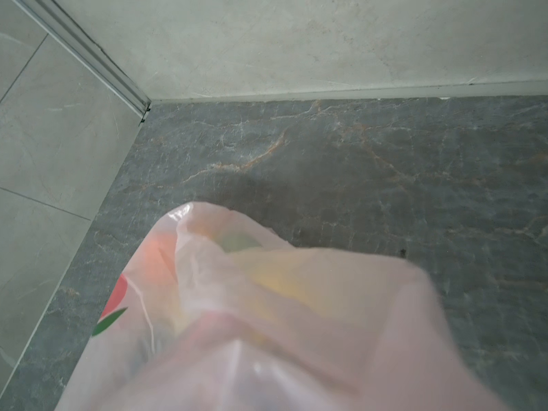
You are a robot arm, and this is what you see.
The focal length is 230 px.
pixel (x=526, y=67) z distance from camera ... 248 mm.
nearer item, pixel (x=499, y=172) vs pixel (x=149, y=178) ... Pixel (x=499, y=172).
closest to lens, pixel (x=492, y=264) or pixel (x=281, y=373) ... Pixel (x=281, y=373).
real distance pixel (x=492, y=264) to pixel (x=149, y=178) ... 461 mm.
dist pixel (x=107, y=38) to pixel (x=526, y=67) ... 588 mm.
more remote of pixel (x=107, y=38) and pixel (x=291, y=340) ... Pixel (x=107, y=38).
